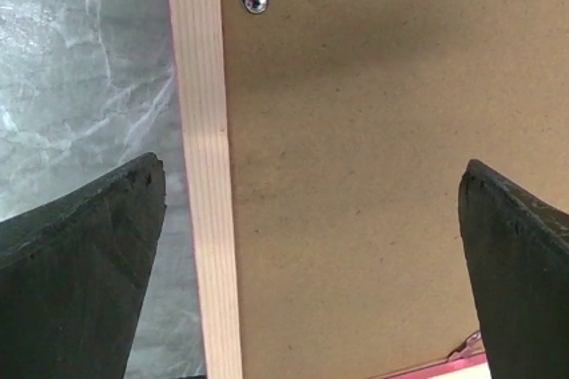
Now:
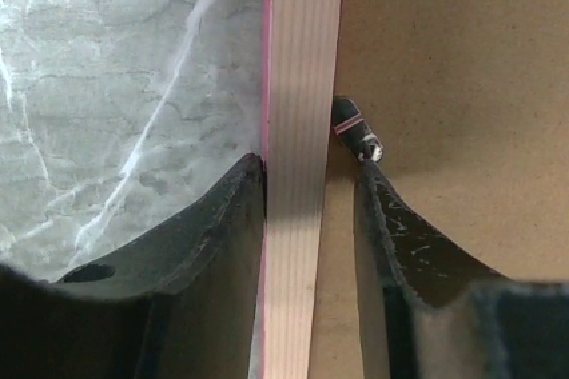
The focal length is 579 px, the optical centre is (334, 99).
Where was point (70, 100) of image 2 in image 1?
[135, 4]
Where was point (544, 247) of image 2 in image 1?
[498, 131]
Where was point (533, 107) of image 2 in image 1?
[482, 6]
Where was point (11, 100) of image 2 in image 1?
[89, 3]
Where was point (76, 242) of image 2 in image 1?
[127, 139]
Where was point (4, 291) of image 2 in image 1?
on the gripper
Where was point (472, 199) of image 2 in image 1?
[442, 87]
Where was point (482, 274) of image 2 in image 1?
on the gripper
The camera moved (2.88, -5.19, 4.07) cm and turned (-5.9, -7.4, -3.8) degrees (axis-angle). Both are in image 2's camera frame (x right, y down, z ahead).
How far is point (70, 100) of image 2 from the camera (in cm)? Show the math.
Match in image 1: (135, 4)
Lens distortion: small
With the camera's turn undone = (135, 4) rotated by (5.9, 7.4, 3.8) degrees = (220, -65)
Parallax in y = -65 − 100 = -165 px
Pixels from centre = -65 − 99 = -164 px
Depth = (focal length × move down − pixels from centre × move ahead) ÷ parallax = (579 × (-5.19) − (-164) × 4.07) ÷ (-165) = (-3005.01 − (-667.48)) ÷ (-165) = -2337.53 ÷ (-165) = 14.2 cm
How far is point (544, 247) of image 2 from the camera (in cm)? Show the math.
Match in image 1: (498, 131)
Lens distortion: small
With the camera's turn undone = (498, 131) rotated by (5.9, 7.4, 3.8) degrees = (581, 85)
Parallax in y = 85 − 247 = -162 px
Pixels from centre = 85 − 99 = -14 px
Depth = (focal length × move down − pixels from centre × move ahead) ÷ parallax = (579 × (-5.19) − (-14) × 4.07) ÷ (-162) = (-3005.01 − (-56.98)) ÷ (-162) = -2948.03 ÷ (-162) = 18.2 cm
